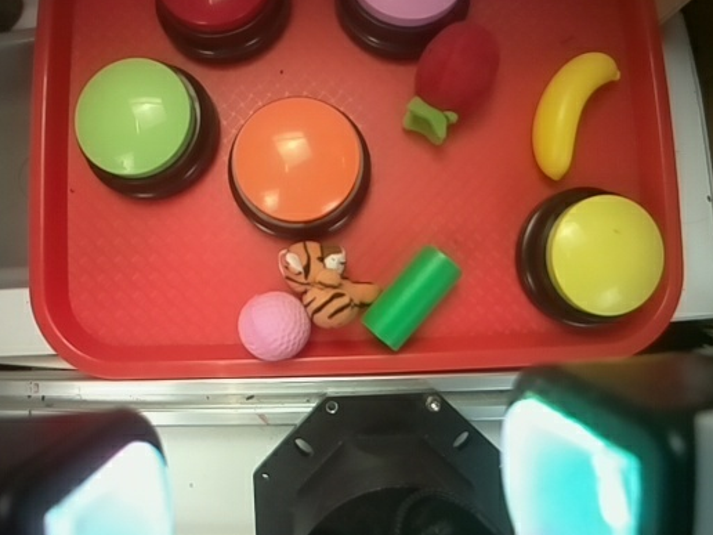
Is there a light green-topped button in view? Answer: Yes
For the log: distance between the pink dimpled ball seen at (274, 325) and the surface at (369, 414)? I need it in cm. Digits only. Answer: 7.7
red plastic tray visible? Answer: Yes
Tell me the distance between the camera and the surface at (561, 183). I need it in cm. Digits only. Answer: 29.5
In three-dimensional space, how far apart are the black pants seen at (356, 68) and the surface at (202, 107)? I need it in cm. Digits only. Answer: No black pants in view
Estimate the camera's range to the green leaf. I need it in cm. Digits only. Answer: 27.5
